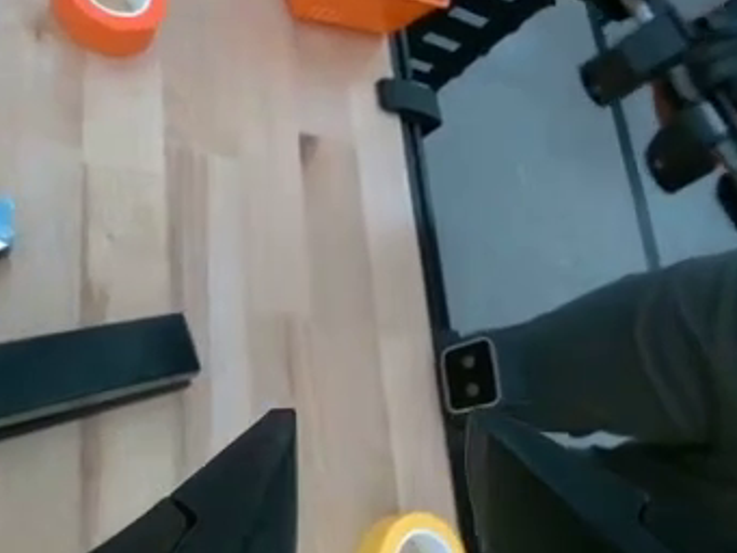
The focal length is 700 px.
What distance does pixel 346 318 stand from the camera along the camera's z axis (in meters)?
0.443

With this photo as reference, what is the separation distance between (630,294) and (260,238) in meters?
0.573

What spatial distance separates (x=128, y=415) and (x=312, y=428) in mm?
108

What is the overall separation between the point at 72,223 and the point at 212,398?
4.68 inches

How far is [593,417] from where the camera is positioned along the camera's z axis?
87.3 centimetres

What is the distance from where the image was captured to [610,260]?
7.236 ft

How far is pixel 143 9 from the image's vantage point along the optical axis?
0.402m

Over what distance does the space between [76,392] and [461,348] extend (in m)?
0.248

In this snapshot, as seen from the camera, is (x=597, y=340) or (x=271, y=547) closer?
(x=271, y=547)

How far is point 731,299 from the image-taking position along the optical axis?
746mm

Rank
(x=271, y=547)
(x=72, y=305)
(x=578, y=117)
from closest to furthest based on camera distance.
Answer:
(x=271, y=547) → (x=72, y=305) → (x=578, y=117)

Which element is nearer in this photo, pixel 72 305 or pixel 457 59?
pixel 72 305

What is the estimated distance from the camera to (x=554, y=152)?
222.0 cm

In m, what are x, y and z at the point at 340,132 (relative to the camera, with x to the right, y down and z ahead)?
(-0.021, -0.100, 0.496)

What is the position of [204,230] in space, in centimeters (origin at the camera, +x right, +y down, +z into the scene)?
(-9.6, -2.7, 40.4)

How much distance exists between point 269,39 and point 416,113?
12.6cm

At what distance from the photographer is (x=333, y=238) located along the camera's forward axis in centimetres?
45.9

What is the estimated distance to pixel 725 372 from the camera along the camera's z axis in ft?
2.401

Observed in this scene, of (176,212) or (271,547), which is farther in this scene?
(176,212)

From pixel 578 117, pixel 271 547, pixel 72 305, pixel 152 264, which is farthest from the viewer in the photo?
pixel 578 117

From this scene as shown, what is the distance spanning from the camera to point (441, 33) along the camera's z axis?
2.528ft

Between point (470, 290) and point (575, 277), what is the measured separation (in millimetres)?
449

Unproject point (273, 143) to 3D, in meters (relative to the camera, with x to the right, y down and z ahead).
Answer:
(-0.063, -0.086, 0.457)
